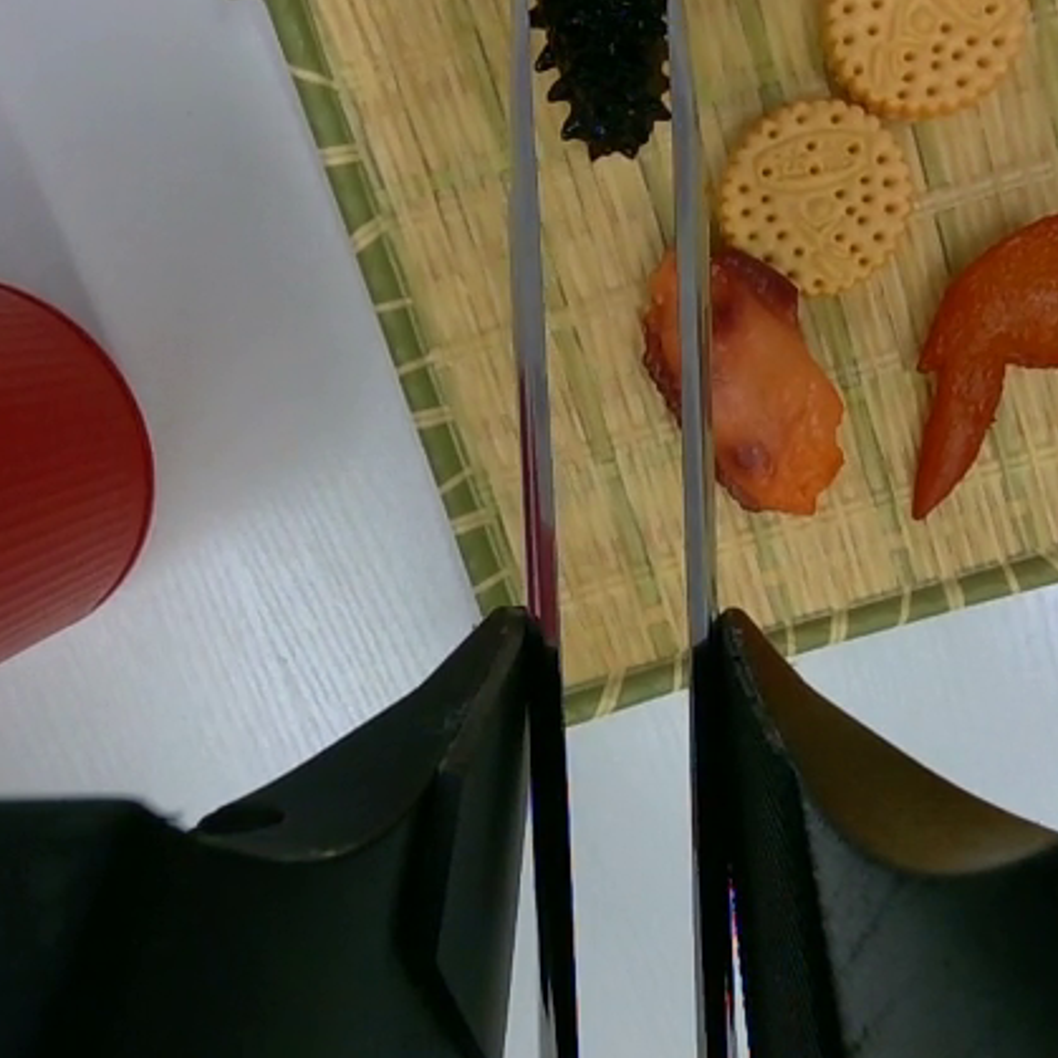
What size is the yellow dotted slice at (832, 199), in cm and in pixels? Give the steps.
Real size ≈ 4.5 cm
Edge pixels: (744, 140), (894, 242)
Size in pixels = √((894 − 744)² + (242 − 140)²) = 181 px
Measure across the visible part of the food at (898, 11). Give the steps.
Real size ≈ 4.7 cm
Edge pixels: (824, 11), (1026, 11)
Size in pixels = 1026 − 824 = 202 px
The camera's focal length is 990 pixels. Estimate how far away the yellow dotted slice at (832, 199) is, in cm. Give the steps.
Distance = focal length × real size ÷ size in pixels = 990 × 4.5 ÷ 181 = 24.6 cm
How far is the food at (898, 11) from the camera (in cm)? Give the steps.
Distance = focal length × real size ÷ size in pixels = 990 × 4.7 ÷ 202 = 23.0 cm
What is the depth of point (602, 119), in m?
0.14
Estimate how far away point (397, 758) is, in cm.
8.9
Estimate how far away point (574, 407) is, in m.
0.26
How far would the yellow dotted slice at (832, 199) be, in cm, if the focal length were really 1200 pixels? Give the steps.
Distance = focal length × real size ÷ size in pixels = 1200 × 4.5 ÷ 181 = 29.8 cm
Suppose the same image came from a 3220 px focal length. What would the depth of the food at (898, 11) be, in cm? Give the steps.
Distance = focal length × real size ÷ size in pixels = 3220 × 4.7 ÷ 202 = 74.9 cm
